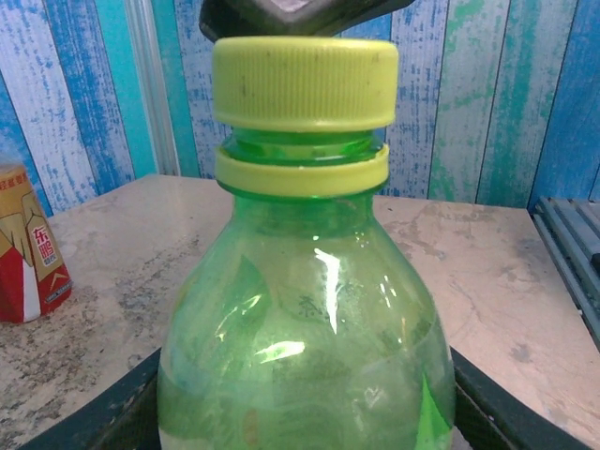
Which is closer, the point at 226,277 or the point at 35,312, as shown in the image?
the point at 226,277

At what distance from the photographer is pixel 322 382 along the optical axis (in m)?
0.063

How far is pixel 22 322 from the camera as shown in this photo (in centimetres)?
33.7

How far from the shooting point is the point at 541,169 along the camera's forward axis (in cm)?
58.0

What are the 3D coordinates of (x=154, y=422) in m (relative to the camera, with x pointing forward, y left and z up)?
(0.075, 0.031, -0.041)

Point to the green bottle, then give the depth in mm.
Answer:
(309, 328), 66 mm

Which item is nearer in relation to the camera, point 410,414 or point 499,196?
point 410,414

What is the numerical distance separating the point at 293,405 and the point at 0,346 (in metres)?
0.369

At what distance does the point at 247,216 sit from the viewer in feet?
0.243

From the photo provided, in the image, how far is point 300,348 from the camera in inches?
2.54

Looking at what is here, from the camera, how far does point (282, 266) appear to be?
0.228 feet

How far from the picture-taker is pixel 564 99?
53.2 cm

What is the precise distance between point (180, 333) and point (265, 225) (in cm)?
2.8

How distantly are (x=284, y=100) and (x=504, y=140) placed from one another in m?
0.624

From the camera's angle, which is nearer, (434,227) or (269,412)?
(269,412)

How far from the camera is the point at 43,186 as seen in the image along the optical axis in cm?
57.9

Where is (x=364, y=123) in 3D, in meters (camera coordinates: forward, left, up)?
(0.064, -0.011, 0.018)

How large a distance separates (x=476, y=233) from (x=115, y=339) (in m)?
0.438
